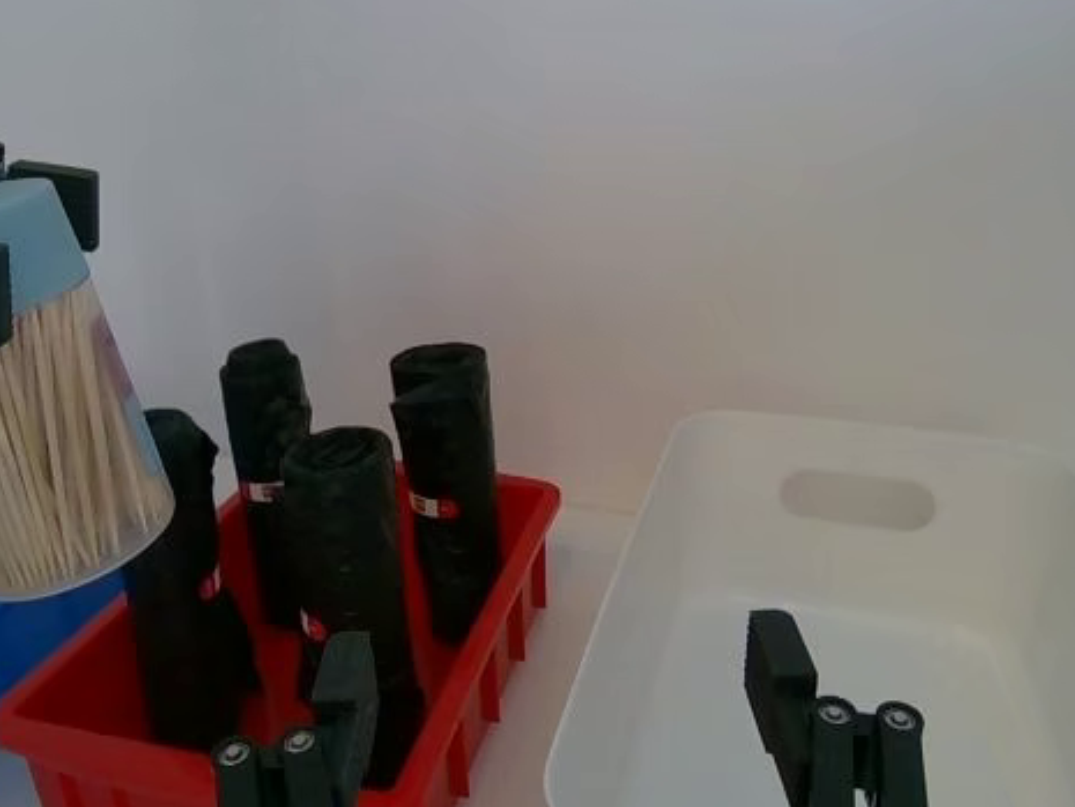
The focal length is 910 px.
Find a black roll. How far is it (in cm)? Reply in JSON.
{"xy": [197, 664], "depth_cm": 39.6}
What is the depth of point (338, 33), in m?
0.54
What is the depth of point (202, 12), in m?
0.56
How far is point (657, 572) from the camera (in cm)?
43.8
